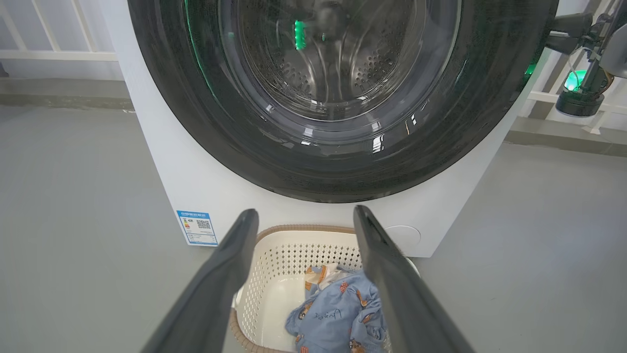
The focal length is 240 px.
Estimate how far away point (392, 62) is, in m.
0.35
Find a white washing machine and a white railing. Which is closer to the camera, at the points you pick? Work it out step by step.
White washing machine: at (323, 106), depth ≈ 39.4 cm
White railing: at (55, 54), depth ≈ 104.8 cm
Compare the depths: 39.4 < 104.8
Answer: white washing machine
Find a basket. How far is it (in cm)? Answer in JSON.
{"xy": [295, 246], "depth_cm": 50.0}
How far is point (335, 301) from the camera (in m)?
0.42
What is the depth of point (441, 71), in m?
0.32
